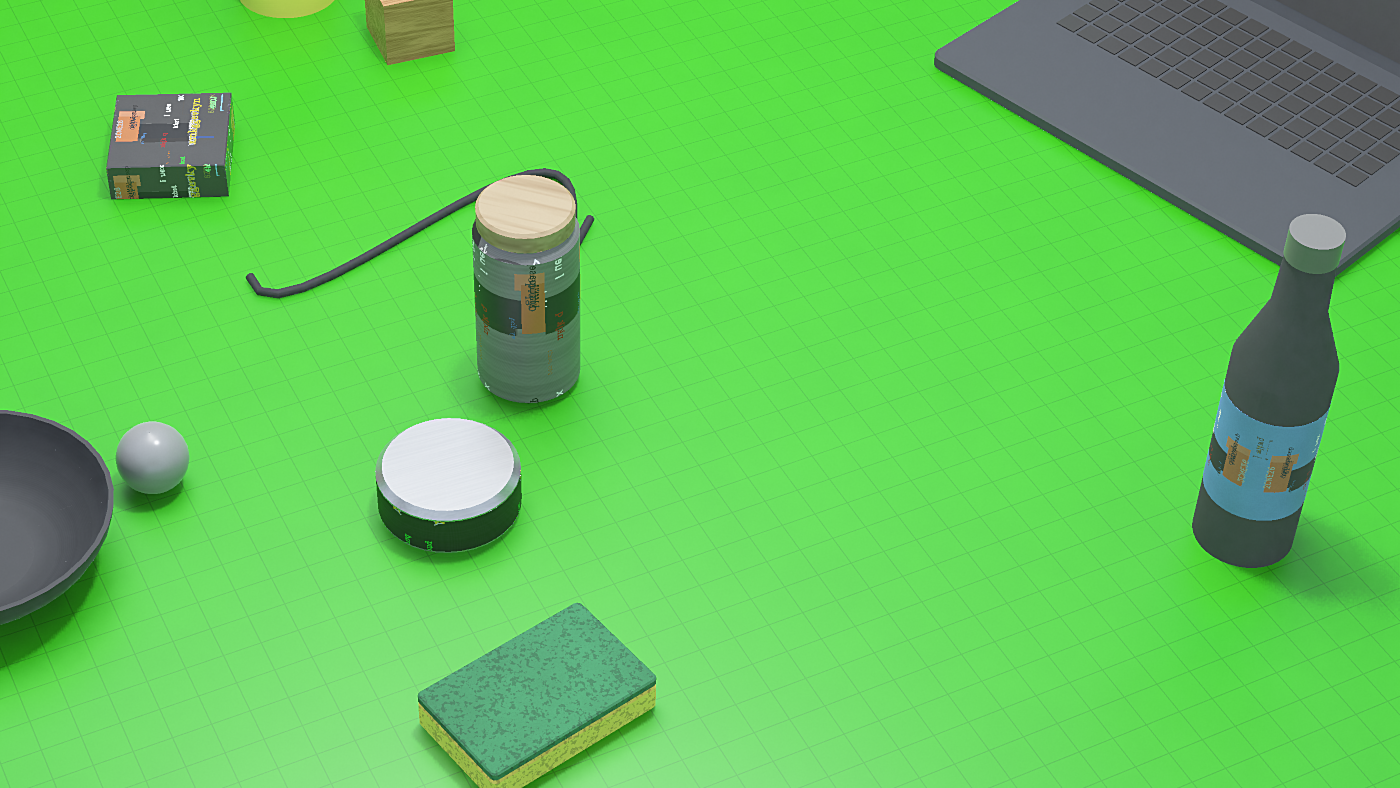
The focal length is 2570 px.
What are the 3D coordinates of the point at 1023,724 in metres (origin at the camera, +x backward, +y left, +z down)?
(-1.417, -0.178, 0.182)

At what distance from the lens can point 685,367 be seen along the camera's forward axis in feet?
5.318

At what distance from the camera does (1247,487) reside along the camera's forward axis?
4.810 feet

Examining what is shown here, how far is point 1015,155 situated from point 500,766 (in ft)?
2.147

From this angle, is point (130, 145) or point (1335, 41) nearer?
point (130, 145)

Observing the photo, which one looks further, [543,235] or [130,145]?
[130,145]

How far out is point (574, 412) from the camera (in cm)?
158.8

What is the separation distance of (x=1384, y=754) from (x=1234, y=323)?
1.169 ft

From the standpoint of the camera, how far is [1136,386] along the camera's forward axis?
1.620 m

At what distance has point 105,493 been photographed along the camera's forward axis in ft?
4.845

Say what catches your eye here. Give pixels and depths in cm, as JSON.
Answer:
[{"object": "ball", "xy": [152, 457], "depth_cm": 149.7}, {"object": "can", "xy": [448, 485], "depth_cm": 148.9}]

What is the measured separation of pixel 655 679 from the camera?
1401 mm

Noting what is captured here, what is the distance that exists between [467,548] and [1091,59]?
2.116 feet

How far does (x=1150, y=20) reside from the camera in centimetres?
189.2

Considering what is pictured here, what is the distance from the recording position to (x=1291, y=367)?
1407 mm

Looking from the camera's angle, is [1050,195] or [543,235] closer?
[543,235]

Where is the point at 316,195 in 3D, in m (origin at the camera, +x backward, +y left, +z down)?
(-1.735, 0.259, -0.134)

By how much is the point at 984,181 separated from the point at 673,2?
298 millimetres
